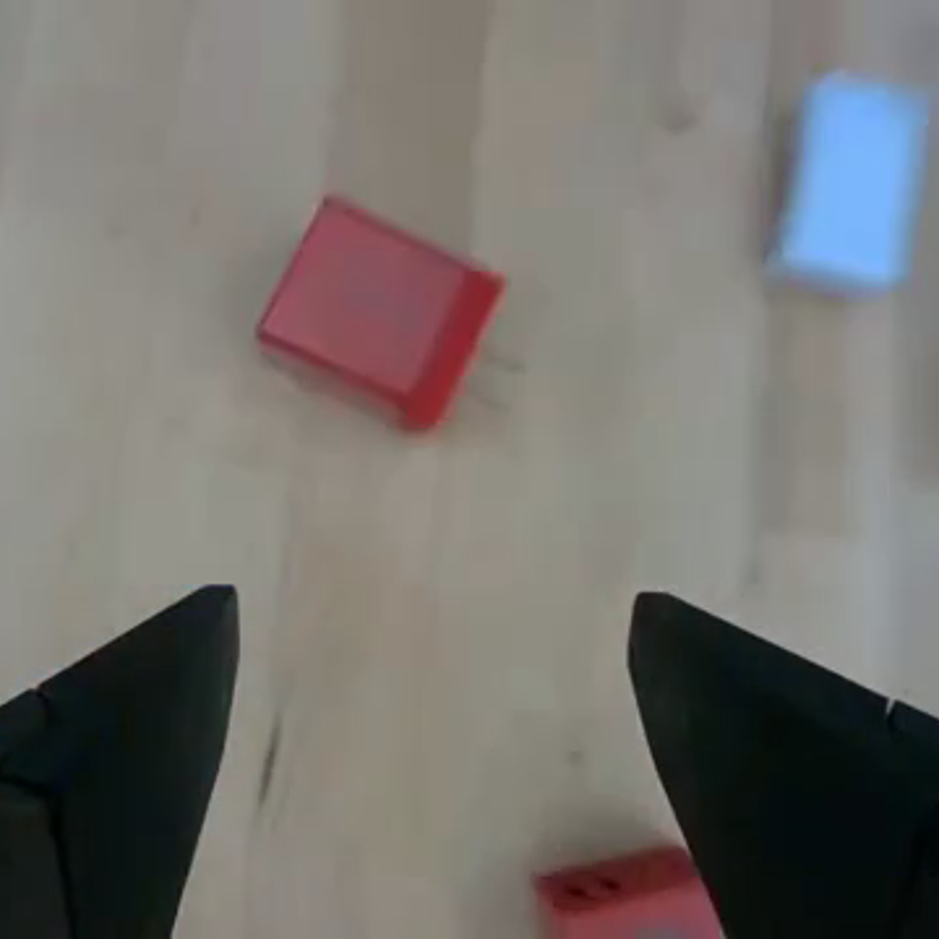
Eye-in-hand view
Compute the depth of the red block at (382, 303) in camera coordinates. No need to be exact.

about 229 millimetres

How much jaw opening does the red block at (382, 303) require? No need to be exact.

about 55 millimetres

